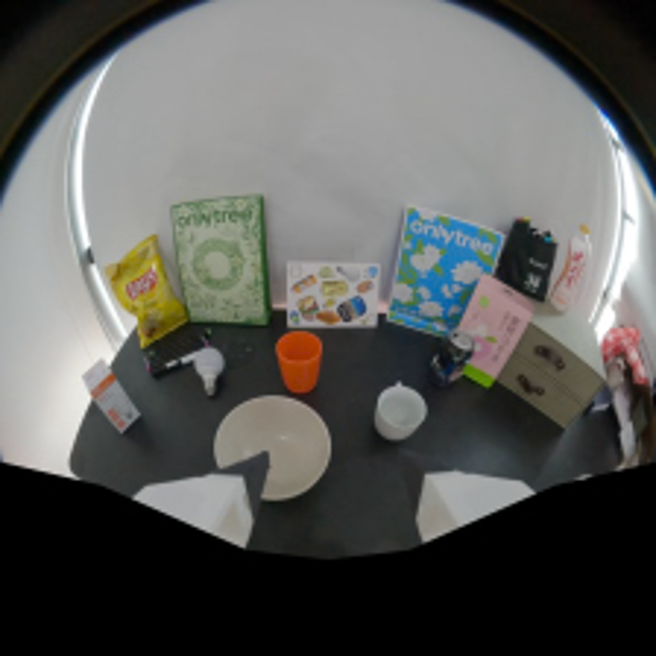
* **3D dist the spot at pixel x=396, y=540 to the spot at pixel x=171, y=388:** 0.473 m
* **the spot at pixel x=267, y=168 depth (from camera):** 0.402 m
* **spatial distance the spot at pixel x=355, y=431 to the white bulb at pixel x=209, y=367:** 0.272 m
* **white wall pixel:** x=338, y=133
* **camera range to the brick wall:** not visible
